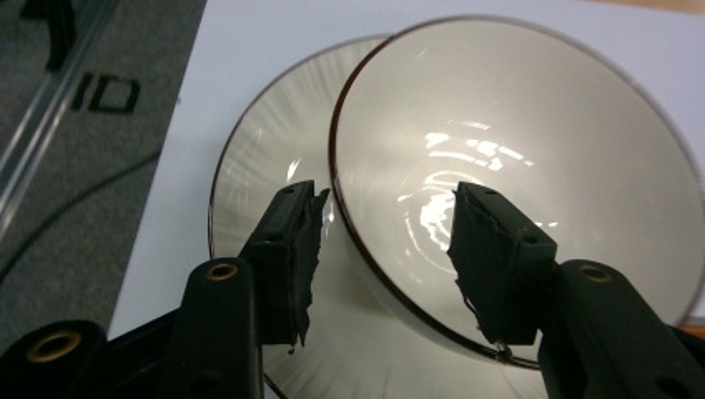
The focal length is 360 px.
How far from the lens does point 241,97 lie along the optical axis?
18.9 cm

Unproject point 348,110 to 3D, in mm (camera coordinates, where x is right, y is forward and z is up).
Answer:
(-1, 113, 28)

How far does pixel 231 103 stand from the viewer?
18.7cm

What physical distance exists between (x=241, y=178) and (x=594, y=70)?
0.135m

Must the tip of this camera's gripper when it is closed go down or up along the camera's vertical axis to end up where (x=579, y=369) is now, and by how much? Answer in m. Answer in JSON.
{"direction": "down", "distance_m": 0.022}

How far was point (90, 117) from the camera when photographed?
2.844 feet

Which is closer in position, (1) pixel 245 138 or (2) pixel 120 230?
(1) pixel 245 138

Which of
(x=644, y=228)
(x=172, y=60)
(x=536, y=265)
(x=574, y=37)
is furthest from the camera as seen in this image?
(x=172, y=60)

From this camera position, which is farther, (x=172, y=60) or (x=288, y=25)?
(x=172, y=60)

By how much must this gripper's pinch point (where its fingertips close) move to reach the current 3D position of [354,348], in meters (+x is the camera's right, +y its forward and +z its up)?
(-0.009, 0.024, -0.049)

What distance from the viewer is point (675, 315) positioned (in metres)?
0.092

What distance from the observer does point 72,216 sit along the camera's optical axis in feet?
2.528

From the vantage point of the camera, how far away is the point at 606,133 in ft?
0.435

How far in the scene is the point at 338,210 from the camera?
0.294 ft

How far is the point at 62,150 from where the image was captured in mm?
825

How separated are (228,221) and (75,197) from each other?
863 mm

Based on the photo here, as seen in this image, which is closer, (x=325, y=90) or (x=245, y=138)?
(x=245, y=138)

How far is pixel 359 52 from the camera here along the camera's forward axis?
17.2 centimetres

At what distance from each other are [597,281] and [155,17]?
48.91 inches

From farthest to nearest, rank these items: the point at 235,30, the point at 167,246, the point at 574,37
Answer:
the point at 574,37
the point at 235,30
the point at 167,246

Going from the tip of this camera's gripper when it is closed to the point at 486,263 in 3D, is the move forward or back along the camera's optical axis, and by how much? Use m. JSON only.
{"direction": "back", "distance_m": 0.030}

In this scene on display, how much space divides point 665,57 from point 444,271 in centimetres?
22.7

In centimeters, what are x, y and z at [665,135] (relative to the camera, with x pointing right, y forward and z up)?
(10.2, 11.7, 2.1)

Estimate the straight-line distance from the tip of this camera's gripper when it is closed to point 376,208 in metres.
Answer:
0.053

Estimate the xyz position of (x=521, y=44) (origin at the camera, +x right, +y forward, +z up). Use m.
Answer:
(0.060, 0.127, 0.055)

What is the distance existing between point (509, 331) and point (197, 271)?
0.216ft

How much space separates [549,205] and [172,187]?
6.85 inches
